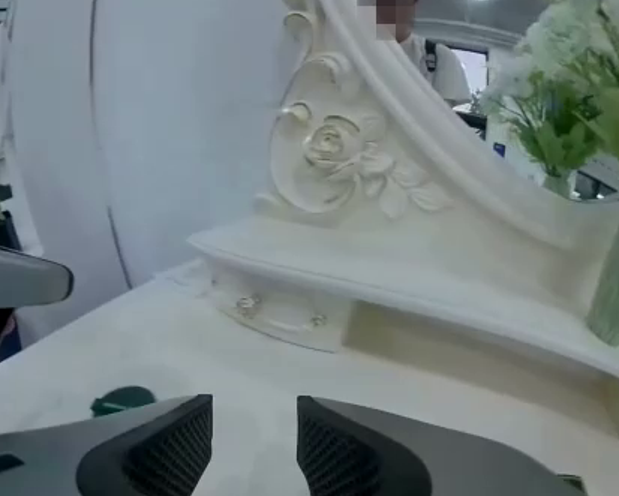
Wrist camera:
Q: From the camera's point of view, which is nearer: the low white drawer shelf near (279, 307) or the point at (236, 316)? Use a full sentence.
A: Of the low white drawer shelf near (279, 307) and the point at (236, 316), nearest the camera position is the low white drawer shelf near (279, 307).
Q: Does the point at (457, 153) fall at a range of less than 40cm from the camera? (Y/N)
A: Y
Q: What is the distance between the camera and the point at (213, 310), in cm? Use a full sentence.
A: The point at (213, 310) lies at roughly 25.1cm from the camera.
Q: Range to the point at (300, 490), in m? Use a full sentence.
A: The point at (300, 490) is at a depth of 0.093m.
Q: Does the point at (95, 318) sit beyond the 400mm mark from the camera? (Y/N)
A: N
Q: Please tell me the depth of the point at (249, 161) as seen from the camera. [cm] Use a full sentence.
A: Along the camera's viewing axis, the point at (249, 161) is 35.5cm out.
